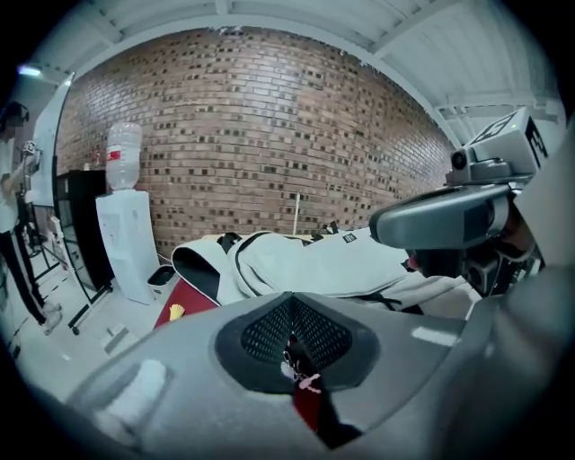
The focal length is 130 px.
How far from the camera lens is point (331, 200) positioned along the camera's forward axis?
3.806ft

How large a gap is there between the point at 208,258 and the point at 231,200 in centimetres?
83.2

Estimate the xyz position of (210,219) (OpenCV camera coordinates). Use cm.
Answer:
(-62.0, -5.2, 97.6)

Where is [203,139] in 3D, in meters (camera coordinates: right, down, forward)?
(-0.619, -0.621, 0.779)

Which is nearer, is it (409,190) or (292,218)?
(292,218)

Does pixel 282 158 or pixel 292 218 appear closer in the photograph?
pixel 282 158

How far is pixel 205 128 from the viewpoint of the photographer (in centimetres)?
75.5

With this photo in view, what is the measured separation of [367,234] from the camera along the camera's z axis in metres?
0.322

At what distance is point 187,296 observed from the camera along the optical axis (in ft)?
0.625

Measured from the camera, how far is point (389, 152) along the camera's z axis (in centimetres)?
113.2

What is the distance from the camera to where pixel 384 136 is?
106.4 centimetres

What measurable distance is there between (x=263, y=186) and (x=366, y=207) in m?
1.014

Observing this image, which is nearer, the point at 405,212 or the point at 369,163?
the point at 405,212

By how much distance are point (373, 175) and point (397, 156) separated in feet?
1.489

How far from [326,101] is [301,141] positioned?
0.437 m

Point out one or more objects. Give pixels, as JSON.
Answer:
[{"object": "white backpack", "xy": [305, 261]}]

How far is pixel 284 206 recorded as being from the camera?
1079 millimetres

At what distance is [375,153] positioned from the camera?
110.2 cm
